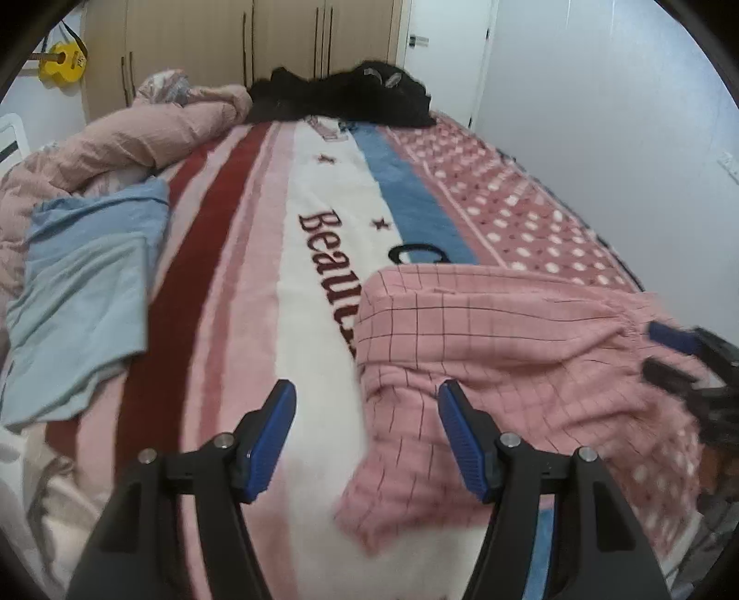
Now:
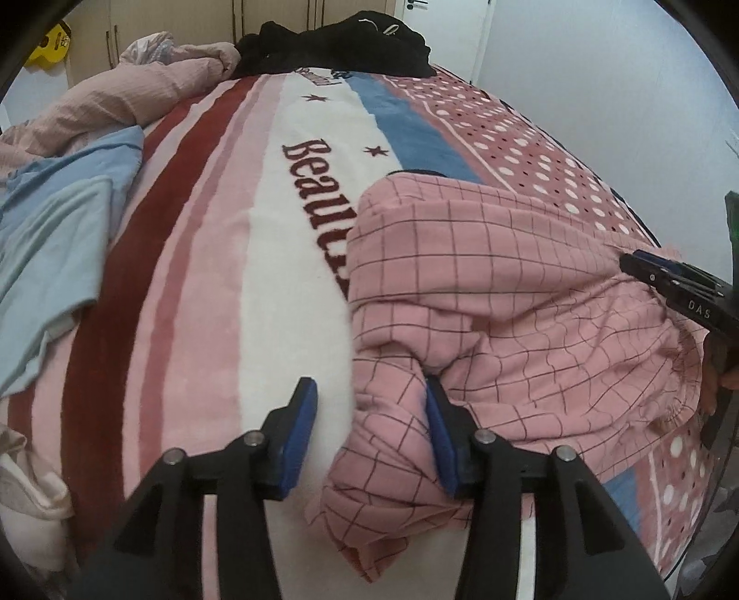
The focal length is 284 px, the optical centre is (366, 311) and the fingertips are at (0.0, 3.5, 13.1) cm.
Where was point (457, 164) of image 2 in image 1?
[450, 234]
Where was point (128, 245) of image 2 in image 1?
[167, 302]
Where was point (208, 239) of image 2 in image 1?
[243, 308]
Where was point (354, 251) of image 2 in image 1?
[357, 329]
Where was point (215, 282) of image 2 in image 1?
[253, 346]
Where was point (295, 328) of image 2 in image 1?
[320, 386]
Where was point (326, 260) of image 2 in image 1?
[341, 332]
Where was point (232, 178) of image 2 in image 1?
[257, 248]
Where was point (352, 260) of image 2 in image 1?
[356, 336]
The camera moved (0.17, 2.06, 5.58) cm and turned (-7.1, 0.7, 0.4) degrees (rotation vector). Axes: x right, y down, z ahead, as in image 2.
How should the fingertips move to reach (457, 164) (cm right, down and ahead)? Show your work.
In image 1: (450, 234)
Lens distortion: too large to triangulate
Depth by eye ≈ 26.0 cm
Right of the camera ≈ 9.5 cm
Down from the camera ≈ -15.5 cm
Offset = (right, down, depth) − fingertips = (9.5, -15.5, 26.0) − (0.0, 3.5, 13.1) = (9.5, -19.0, 12.9) cm
Would the fingertips close on that exact spot? no
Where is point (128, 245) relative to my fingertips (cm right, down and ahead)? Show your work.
In image 1: (167, 302)
Lens distortion: too large to triangulate
Depth by eye ≈ 17.5 cm
Right of the camera ≈ -20.7 cm
Down from the camera ≈ -5.7 cm
Offset = (right, down, depth) − fingertips = (-20.7, -5.7, 17.5) − (0.0, 3.5, 13.1) = (-20.7, -9.2, 4.4) cm
Would the fingertips close on that exact spot? no
